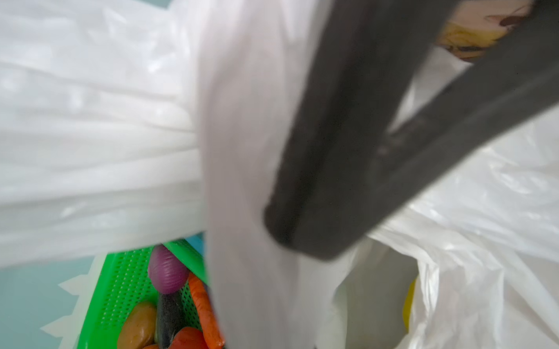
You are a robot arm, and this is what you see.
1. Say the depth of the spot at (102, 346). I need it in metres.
0.445
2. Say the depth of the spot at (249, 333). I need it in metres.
0.077
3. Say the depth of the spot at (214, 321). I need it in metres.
0.354
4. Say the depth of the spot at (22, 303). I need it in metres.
0.380
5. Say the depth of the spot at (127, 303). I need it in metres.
0.469
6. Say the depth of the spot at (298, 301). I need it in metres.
0.081
